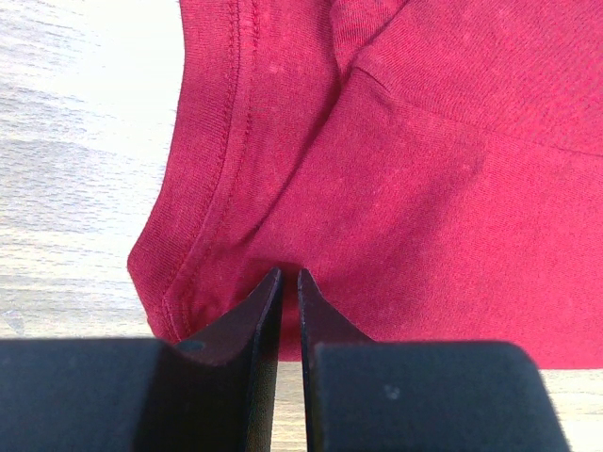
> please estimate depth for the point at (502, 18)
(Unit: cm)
13.4
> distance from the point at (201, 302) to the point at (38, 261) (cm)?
6.5
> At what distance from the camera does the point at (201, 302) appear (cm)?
15.0
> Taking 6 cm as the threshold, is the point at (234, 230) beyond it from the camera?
yes
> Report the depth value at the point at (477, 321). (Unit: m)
0.168
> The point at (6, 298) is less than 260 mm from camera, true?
yes
